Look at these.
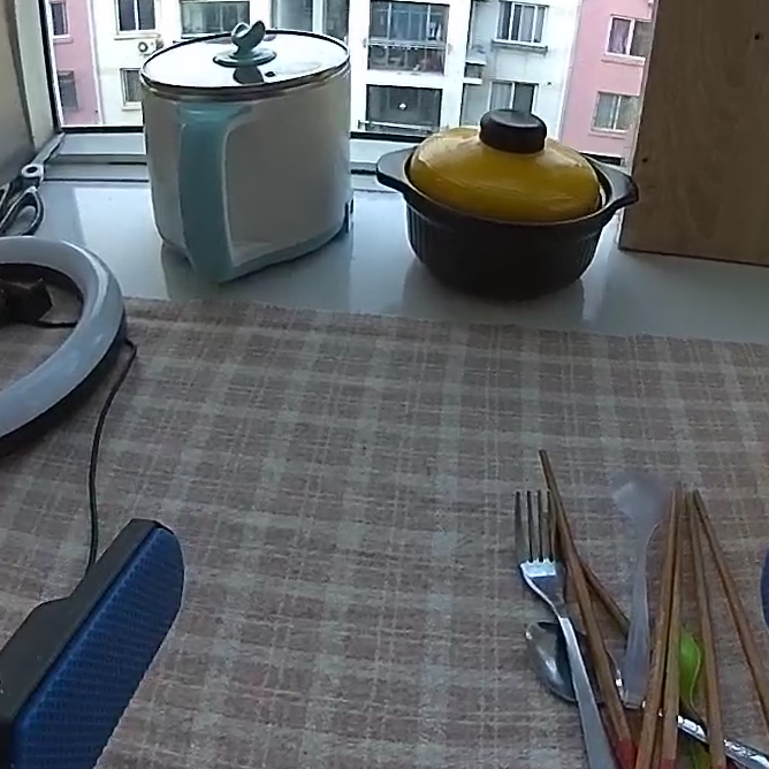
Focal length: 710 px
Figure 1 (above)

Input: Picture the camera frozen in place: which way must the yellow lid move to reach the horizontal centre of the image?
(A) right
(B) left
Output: (B)
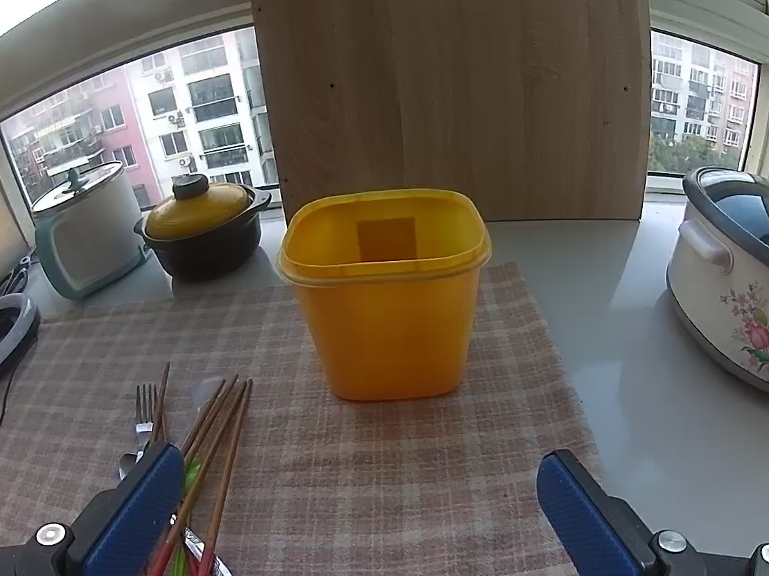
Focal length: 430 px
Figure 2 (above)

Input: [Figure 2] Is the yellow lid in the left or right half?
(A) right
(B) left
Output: (B)
